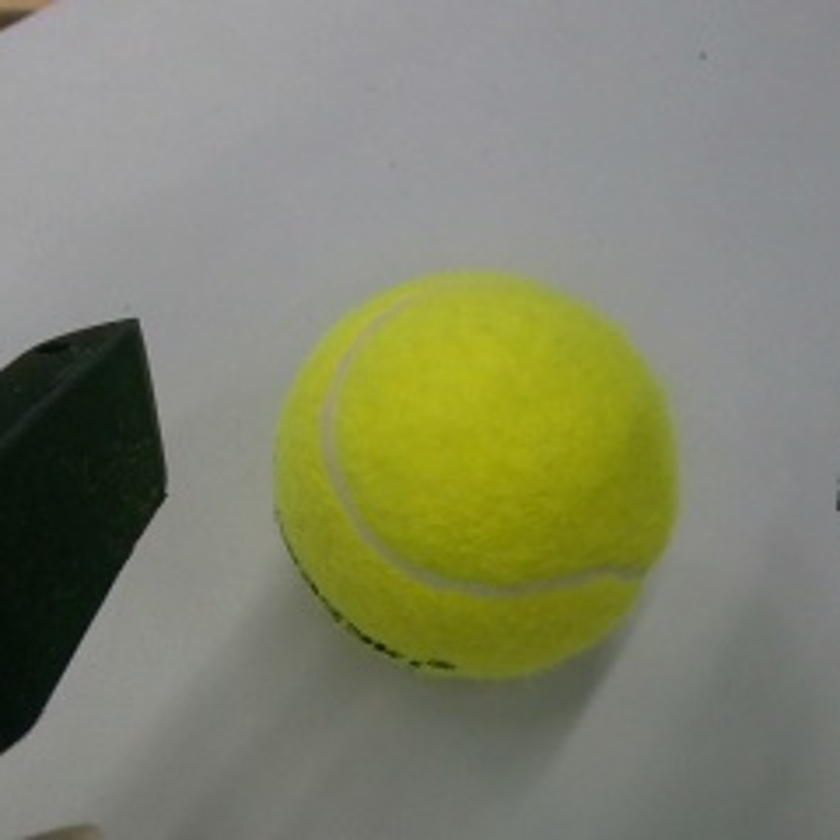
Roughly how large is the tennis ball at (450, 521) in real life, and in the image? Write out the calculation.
Physical size ≈ 5.9 cm
Endpoints: (384, 653), (563, 296)
Apparent size = √((563 − 384)² + (653 − 296)²) = 399 px
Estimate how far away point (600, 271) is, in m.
0.19
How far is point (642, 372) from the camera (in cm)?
11.6
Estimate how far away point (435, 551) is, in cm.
9.9
